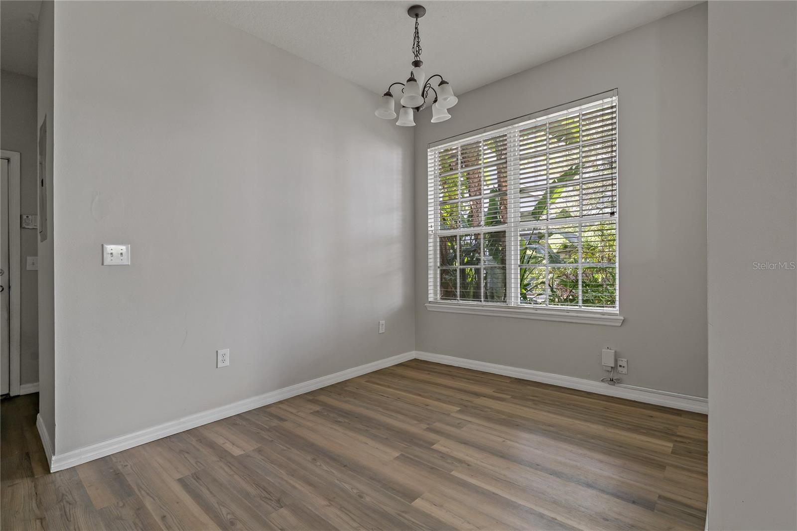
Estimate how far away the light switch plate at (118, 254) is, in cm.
213.1
